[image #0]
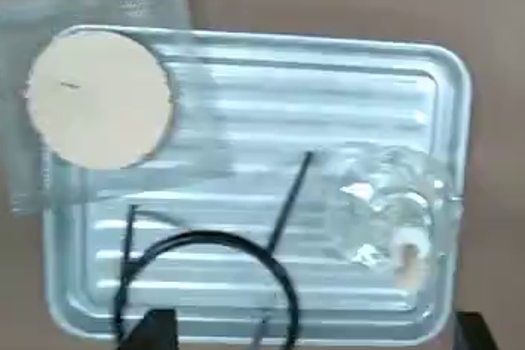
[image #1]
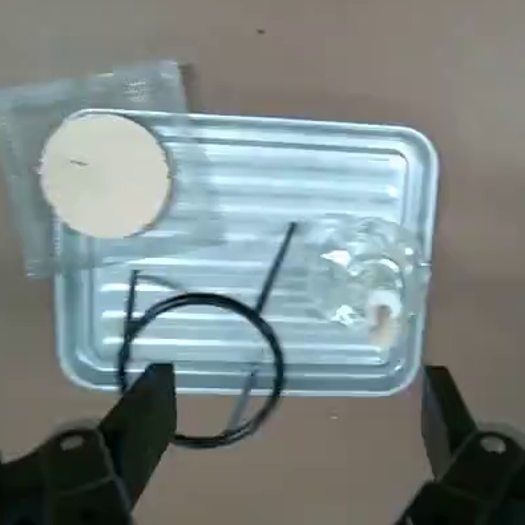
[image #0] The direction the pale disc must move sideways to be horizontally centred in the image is right.
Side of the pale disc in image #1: left.
